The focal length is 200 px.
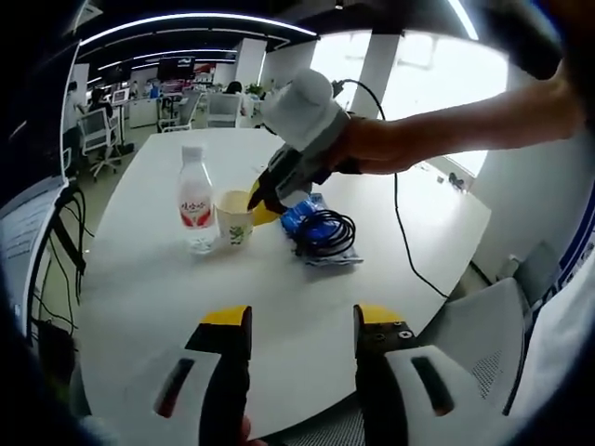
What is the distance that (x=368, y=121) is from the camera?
0.18 m

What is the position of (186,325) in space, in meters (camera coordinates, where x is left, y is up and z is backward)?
(0.150, -0.134, -0.191)

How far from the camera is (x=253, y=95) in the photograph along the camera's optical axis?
9.918ft

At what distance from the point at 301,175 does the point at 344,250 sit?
6.63 inches

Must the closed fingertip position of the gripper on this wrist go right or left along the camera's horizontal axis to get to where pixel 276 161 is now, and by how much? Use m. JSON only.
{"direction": "left", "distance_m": 0.033}

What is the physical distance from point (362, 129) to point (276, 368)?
0.926 feet

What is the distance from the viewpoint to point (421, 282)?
0.34m

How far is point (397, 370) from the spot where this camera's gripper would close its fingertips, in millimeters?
87

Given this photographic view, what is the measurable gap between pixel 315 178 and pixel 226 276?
192mm

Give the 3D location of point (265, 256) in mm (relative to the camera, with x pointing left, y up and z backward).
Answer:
(64, -60, -321)

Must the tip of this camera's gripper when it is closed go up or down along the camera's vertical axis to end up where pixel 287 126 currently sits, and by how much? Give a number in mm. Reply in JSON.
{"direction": "up", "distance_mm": 137}

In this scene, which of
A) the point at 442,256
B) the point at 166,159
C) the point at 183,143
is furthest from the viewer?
the point at 183,143

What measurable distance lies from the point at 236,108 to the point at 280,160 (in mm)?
2426

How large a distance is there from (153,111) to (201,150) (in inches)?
218.10

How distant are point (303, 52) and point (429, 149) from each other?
558.9 cm

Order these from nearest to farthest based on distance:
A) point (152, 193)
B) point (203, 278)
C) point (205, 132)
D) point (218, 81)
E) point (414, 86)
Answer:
point (203, 278)
point (152, 193)
point (205, 132)
point (414, 86)
point (218, 81)

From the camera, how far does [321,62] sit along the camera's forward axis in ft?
11.07

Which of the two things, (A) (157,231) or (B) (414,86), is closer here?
(A) (157,231)

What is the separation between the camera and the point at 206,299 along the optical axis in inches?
9.12

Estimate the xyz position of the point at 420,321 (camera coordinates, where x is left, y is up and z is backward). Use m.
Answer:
(-0.206, -0.175, -0.266)

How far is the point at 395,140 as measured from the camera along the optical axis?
0.566ft

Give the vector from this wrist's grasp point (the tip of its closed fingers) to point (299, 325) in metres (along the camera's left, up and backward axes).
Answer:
(0.002, -0.090, -0.112)

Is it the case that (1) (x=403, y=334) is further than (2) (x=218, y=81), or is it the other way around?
(2) (x=218, y=81)

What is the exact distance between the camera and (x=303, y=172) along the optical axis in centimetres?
20.6

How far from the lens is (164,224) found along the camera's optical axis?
0.32m

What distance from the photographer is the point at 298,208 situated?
1.322ft

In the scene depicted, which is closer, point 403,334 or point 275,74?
point 403,334
